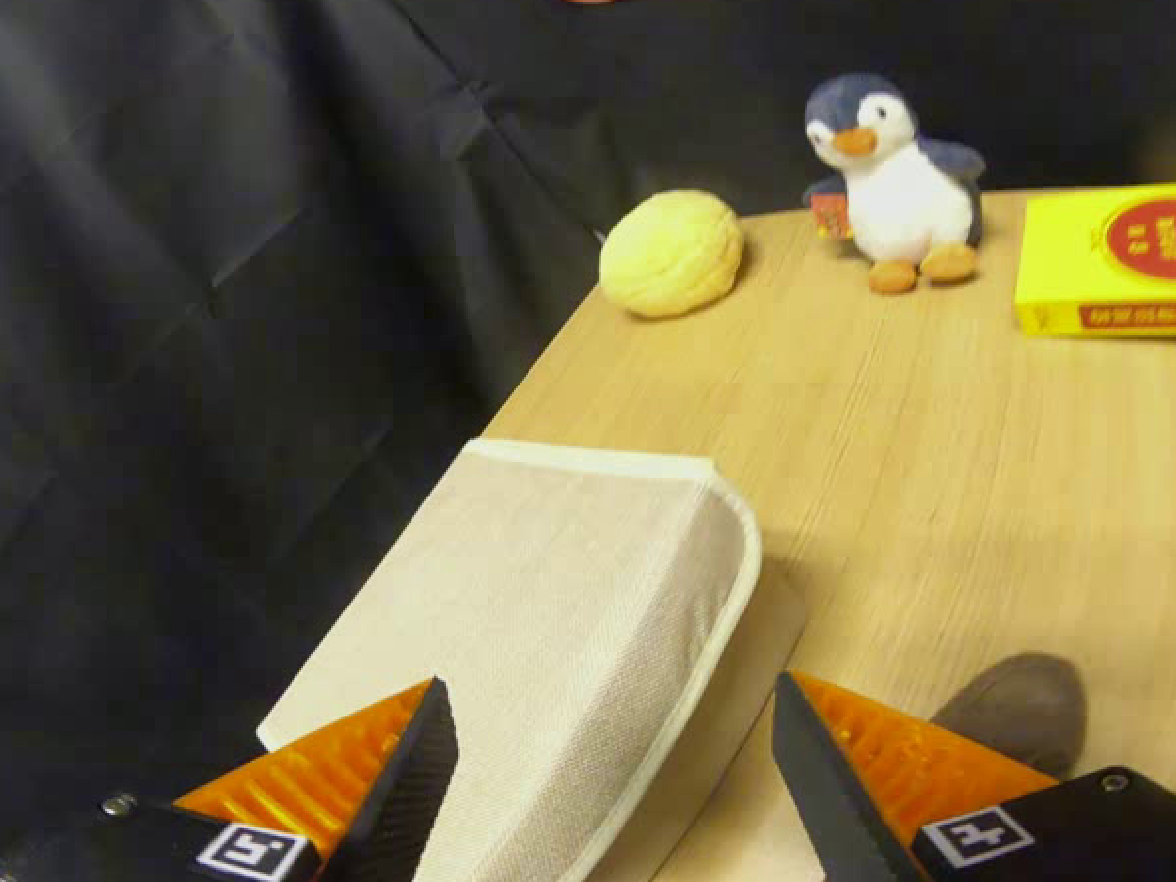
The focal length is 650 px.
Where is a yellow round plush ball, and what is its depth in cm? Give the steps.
Position in the image: (671, 254)
Endpoints: (599, 255), (742, 255)
Size in the image = 742 - 599 = 143 px
Physical size ≈ 15.3 cm
Depth = focal length * physical size / size in the image = 650 * 15.3 / 143 = 69.5 cm
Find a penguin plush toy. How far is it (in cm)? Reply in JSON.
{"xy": [897, 185], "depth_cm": 51.5}
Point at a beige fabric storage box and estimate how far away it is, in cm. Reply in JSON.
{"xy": [544, 647], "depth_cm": 25.4}
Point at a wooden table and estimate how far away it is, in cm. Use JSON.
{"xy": [1099, 498], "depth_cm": 32.2}
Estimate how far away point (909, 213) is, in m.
0.518
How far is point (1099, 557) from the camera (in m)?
0.298
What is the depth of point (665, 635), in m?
0.244
